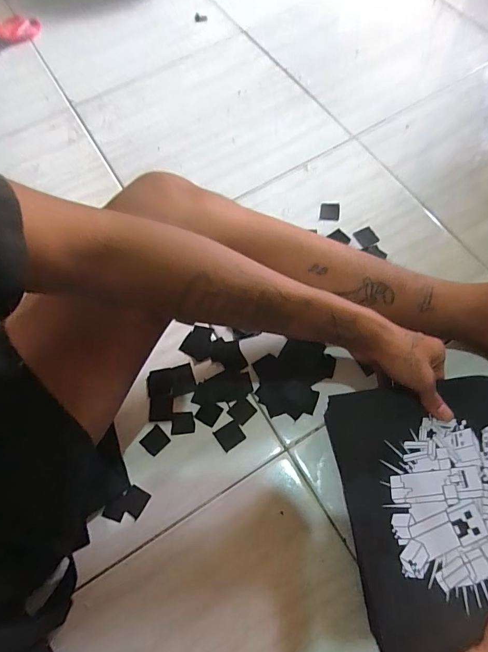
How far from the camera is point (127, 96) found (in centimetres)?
82.4

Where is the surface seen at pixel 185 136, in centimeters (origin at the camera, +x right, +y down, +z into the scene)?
(-10.2, -35.2, 75.6)

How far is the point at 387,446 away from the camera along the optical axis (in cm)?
38.2

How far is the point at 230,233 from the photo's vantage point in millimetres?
422

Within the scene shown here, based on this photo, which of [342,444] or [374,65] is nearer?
[342,444]

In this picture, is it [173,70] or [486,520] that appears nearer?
[486,520]

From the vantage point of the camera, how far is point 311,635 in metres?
0.38

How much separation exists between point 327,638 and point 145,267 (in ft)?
1.39

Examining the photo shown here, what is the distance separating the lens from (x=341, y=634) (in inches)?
14.59

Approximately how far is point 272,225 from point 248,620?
444 millimetres

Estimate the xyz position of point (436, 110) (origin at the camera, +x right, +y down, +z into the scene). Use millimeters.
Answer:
(372, -410, 704)

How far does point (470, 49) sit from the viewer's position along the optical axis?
78.4 cm

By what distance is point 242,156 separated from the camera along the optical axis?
70.9 centimetres

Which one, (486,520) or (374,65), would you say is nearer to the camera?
(486,520)

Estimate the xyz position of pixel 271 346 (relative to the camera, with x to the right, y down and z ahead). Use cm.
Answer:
(4.3, 3.1, 53.1)

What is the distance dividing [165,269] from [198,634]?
0.40 m

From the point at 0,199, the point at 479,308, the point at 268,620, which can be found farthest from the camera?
the point at 479,308

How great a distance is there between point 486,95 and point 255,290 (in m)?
0.72

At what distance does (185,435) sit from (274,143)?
0.55 m

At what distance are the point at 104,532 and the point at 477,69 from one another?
1.08 metres

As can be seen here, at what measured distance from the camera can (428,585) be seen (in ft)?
1.05

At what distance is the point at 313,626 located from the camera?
0.38m

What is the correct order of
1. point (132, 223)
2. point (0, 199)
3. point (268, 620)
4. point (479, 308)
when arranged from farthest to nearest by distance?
point (479, 308) > point (268, 620) > point (132, 223) > point (0, 199)
